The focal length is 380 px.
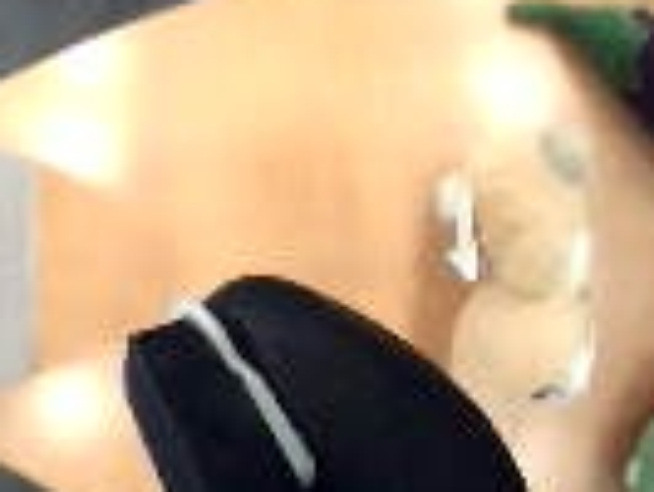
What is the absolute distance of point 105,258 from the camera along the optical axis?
29.3cm

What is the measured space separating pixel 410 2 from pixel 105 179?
0.986ft

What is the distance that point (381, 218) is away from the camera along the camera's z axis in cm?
29.1

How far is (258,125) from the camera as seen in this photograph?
11.60 inches

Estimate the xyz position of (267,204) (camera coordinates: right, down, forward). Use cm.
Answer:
(-4.3, -3.1, 29.3)

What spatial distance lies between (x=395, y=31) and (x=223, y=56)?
0.461 ft

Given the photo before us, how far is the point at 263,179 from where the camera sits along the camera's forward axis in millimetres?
293

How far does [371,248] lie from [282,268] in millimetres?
64

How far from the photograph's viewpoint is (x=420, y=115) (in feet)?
0.96

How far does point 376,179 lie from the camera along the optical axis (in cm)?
29.2

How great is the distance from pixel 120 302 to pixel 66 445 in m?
0.16

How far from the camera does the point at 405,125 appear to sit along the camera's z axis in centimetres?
29.3

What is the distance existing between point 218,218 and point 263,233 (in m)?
0.04

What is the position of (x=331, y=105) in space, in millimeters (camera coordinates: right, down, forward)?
(9, -102, 295)

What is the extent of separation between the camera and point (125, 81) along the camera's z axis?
300 mm

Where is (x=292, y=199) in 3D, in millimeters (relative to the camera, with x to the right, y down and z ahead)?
(-24, -34, 293)

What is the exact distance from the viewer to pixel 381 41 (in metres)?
0.30

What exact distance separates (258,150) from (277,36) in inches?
3.82
